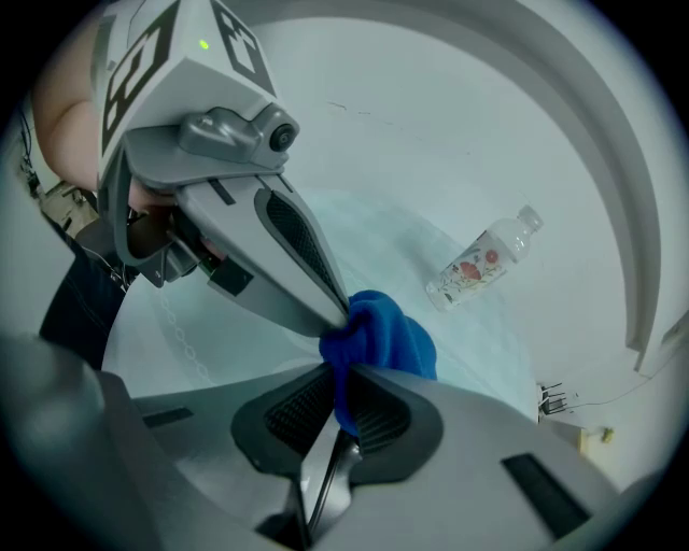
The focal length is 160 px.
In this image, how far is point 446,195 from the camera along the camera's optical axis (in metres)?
0.457

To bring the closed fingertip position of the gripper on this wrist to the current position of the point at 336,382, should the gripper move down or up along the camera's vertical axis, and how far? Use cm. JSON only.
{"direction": "down", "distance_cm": 2.1}

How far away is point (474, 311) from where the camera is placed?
1.094 ft

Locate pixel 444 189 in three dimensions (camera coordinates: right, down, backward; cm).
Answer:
(33.1, -29.7, -44.9)

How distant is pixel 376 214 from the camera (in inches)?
17.41

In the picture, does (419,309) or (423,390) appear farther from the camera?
(419,309)

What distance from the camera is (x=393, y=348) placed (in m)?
0.107

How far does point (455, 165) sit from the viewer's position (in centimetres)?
38.4

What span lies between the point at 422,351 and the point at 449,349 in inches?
7.83

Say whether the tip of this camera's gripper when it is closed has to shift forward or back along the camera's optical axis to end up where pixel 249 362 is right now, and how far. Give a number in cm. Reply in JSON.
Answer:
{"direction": "forward", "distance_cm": 4.8}

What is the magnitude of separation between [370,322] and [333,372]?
4.6 centimetres

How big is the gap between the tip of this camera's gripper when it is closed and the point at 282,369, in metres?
0.096

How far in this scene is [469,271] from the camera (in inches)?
8.82

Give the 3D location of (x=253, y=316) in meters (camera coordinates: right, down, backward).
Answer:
(-0.113, 0.047, -0.185)

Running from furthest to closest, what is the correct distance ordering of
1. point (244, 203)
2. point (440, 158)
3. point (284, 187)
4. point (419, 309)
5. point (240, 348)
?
point (440, 158)
point (419, 309)
point (240, 348)
point (284, 187)
point (244, 203)

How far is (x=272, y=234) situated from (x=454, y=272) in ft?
0.939

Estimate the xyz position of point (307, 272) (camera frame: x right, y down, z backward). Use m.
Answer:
(-0.019, -0.003, -0.081)

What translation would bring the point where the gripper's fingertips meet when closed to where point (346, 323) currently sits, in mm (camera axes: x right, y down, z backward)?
(8, -23, -1)

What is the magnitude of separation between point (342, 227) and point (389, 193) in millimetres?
305

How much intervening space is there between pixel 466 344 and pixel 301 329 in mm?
335

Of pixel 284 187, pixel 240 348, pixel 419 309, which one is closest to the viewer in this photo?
pixel 284 187

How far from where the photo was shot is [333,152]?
49.7 cm

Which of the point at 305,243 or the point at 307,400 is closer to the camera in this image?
the point at 307,400

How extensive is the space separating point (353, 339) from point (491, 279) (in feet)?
0.788

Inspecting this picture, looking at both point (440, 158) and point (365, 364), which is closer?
point (365, 364)

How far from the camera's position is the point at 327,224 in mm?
346

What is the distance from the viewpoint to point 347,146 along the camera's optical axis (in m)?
0.470
